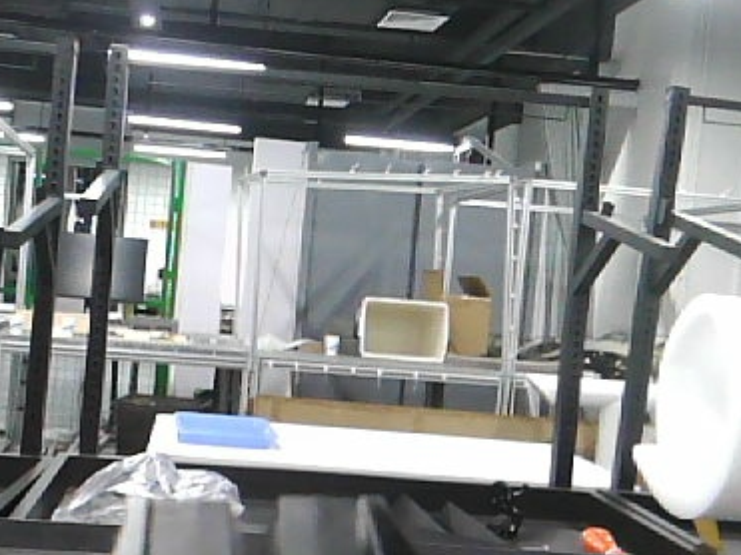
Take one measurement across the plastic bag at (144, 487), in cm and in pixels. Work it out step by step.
True size ≈ 27.8 cm
Endpoints: (71, 493), (228, 481)
Apparent size = √((228 - 71)² + (493 - 481)²) = 157 px
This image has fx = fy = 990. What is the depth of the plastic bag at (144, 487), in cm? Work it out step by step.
Distance from the camera = focal length × true size / apparent size = 990 × 27.8 / 157 = 175.3 cm
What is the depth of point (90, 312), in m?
2.020
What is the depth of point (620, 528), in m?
1.941
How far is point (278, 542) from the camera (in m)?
0.097
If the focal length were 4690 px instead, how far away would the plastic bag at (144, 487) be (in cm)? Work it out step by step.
Distance from the camera = focal length × true size / apparent size = 4690 × 27.8 / 157 = 830.5 cm
